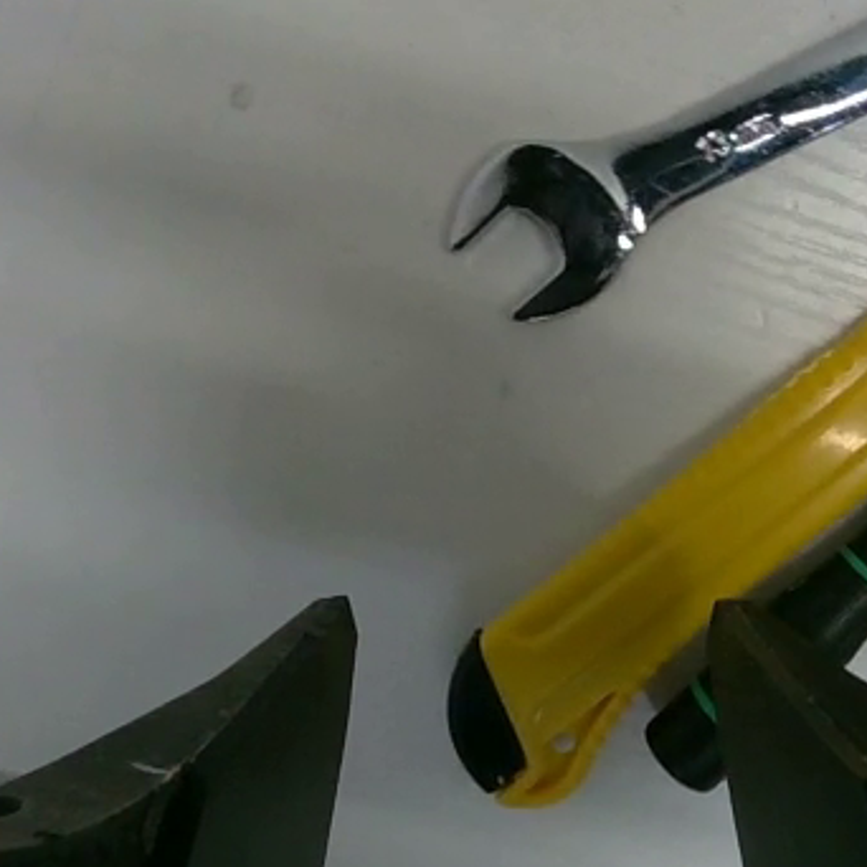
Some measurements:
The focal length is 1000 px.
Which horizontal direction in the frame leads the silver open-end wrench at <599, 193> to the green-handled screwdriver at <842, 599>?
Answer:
right
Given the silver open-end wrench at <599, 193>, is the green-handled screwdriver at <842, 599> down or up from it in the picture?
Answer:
down
